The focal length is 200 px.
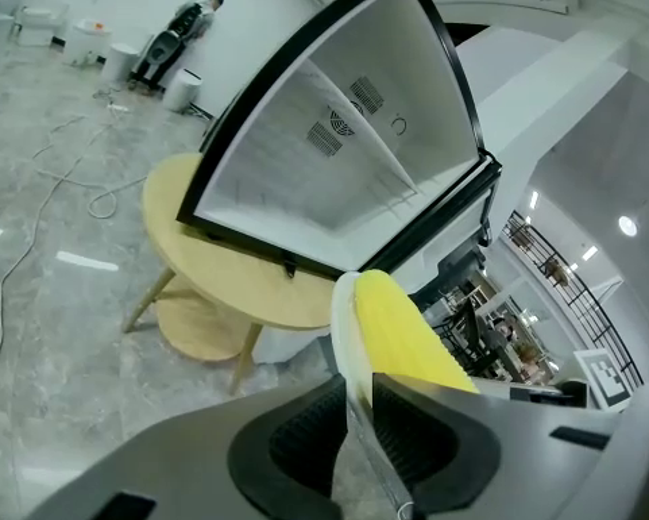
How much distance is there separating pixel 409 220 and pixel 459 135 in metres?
0.23

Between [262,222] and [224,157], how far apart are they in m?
0.15

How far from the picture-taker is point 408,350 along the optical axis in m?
0.11

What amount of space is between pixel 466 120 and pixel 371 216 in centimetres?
31.1

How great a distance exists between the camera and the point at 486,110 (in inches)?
19.55

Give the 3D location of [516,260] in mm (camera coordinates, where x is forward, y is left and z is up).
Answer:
(4399, -5511, 112)

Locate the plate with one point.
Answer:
[351, 338]

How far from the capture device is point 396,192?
0.49 meters

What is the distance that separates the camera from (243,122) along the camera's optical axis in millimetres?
222

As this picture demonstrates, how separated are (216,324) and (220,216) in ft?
1.70

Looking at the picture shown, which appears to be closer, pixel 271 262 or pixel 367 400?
pixel 367 400

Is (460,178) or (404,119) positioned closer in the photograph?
(460,178)

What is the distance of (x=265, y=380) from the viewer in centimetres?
91.1

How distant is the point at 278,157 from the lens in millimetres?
460

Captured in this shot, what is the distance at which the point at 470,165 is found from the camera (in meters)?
0.37

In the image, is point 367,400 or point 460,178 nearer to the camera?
point 367,400

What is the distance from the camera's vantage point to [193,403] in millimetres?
633

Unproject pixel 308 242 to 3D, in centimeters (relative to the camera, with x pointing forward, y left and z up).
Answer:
(45.8, 3.6, 3.9)
